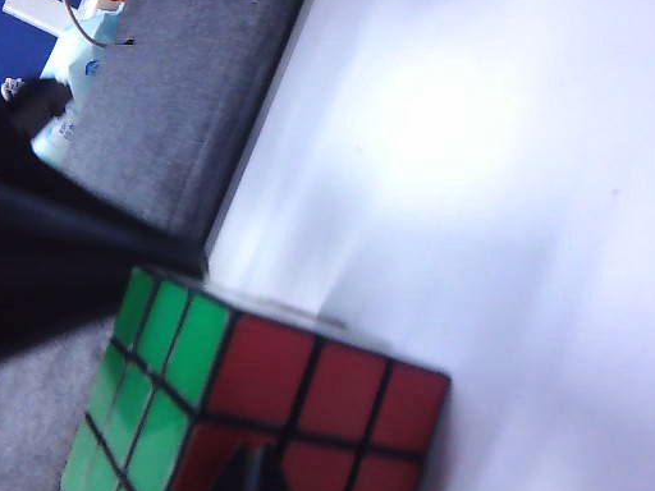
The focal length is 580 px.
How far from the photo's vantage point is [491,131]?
14.6 centimetres

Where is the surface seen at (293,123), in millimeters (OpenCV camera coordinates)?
(-13, -49, 229)

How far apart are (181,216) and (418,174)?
4.92 inches

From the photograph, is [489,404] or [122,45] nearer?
[489,404]

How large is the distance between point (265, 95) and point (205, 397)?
0.588 ft

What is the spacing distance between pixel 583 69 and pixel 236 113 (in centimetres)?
15.3

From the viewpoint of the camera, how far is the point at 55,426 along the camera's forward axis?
279 millimetres

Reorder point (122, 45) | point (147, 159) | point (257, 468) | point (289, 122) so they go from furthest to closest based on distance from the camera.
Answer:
point (122, 45)
point (147, 159)
point (289, 122)
point (257, 468)

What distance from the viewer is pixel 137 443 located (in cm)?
11.5

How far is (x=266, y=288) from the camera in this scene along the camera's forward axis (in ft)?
0.69

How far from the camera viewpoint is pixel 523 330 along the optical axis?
0.406 ft

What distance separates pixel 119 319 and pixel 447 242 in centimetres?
8.4

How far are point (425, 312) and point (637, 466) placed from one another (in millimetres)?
57

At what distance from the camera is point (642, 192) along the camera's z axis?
11.2cm

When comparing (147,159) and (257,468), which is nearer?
(257,468)

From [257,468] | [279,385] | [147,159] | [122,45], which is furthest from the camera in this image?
[122,45]

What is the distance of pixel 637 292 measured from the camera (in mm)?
108

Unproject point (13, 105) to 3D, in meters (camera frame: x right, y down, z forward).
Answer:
(-0.115, -0.051, 0.209)

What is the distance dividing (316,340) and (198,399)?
25 mm

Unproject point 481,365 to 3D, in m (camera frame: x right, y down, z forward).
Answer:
(0.034, 0.026, 0.129)

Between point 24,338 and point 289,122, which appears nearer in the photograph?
point 24,338

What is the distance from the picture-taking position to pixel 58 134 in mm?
473

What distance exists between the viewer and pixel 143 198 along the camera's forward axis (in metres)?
0.28
